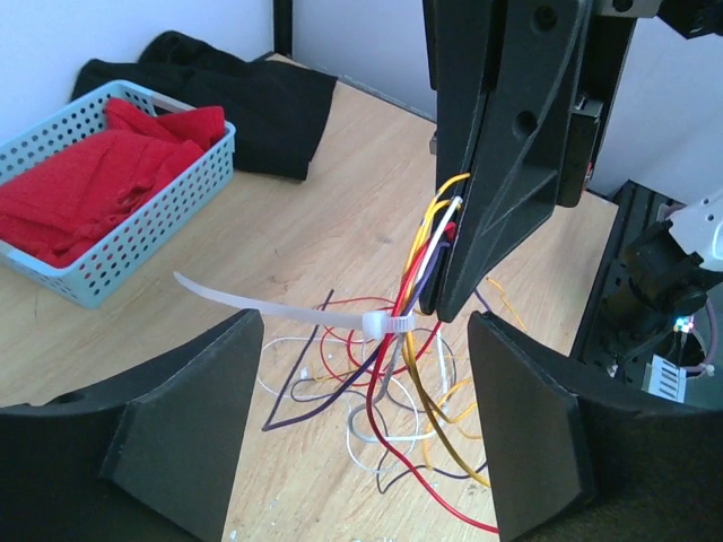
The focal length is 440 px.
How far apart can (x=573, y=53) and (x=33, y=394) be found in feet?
1.698

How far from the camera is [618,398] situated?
0.074 meters

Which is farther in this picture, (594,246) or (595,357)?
(594,246)

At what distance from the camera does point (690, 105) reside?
646 millimetres

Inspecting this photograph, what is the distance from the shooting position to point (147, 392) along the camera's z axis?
0.078m

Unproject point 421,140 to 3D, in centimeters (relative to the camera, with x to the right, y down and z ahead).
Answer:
(10.3, -22.6, 76.0)

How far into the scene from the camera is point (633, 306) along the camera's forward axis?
1.693ft

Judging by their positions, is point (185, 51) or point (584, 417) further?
point (185, 51)

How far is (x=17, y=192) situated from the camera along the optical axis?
19.62 inches

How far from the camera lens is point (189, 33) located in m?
0.736

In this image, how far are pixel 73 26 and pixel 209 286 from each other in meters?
0.394

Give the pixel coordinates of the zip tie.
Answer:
(282,306)

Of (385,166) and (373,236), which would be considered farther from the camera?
(385,166)

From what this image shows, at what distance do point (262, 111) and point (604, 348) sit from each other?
59.6 cm

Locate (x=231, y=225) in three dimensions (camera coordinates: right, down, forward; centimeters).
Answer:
(-17.5, -6.3, 59.0)

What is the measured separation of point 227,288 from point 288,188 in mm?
193

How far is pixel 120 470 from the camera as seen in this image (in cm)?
6.5

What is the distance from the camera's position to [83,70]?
0.606 metres
